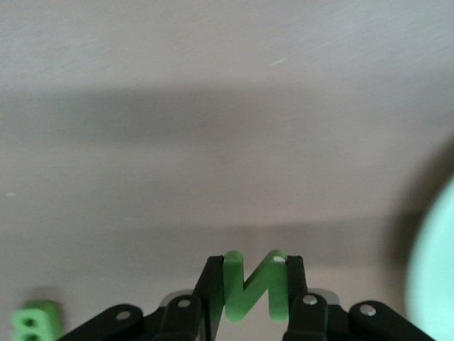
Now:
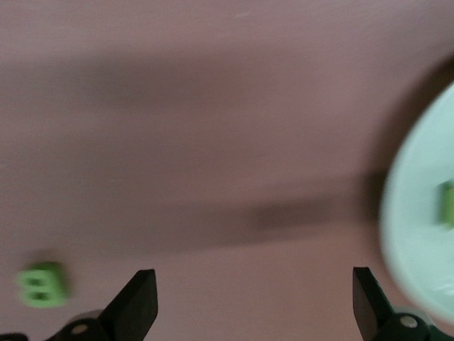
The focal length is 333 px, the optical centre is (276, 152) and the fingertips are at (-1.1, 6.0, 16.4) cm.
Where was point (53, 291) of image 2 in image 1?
[46, 333]
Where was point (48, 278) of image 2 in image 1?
[42, 319]
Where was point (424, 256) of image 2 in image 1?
[452, 324]
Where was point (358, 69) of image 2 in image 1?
[390, 122]
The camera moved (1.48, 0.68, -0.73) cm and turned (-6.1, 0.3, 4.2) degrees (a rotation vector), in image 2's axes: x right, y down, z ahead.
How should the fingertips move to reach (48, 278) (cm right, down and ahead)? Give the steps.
Match in image 1: (42, 319)
Lens distortion: small
Without the rotation = (42, 319) rotated by (6.1, -0.3, -4.2) degrees = (62, 293)
Disparity in y = 293 - 278 = 15 px
Pixels from centre = 293 - 152 = 141 px
Depth = (focal length * move down - pixels from centre * move ahead) / disparity = (333 * 0.68 - 141 * (-0.73)) / 15 = (226.44 - (-102.93)) / 15 = 329.37 / 15 = 22.0 cm
Right of the camera ≈ -15.3 cm
Down from the camera ≈ 8.4 cm
Offset = (right, down, depth) - fingertips = (-15.3, 8.4, 22.0) - (-1.1, 6.0, 16.4) = (-14.2, 2.4, 5.6) cm
If I closed now, would that point be between the fingertips? no
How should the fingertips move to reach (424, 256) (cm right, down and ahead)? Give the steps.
Match in image 1: (452, 324)
Lens distortion: small
Without the rotation = (452, 324) rotated by (6.1, -0.3, -4.2) degrees = (452, 269)
Disparity in x = 452 - 424 = 28 px
Pixels from centre = 452 - 276 = 176 px
Depth = (focal length * move right - pixels from centre * move ahead) / disparity = (333 * 1.48 - 176 * (-0.73)) / 28 = (492.84 - (-128.48)) / 28 = 621.32 / 28 = 22.2 cm
Right of the camera = (x - centre x) * depth / focal length = (424 - 276) * 22.2 / 333 = 9.9 cm
Down from the camera = (y - centre y) * depth / focal length = (256 - 152) * 22.2 / 333 = 6.9 cm
Offset = (right, down, depth) - fingertips = (9.9, 6.9, 22.2) - (-1.1, 6.0, 16.4) = (11.0, 0.9, 5.8) cm
If I closed now, would that point be between the fingertips? no
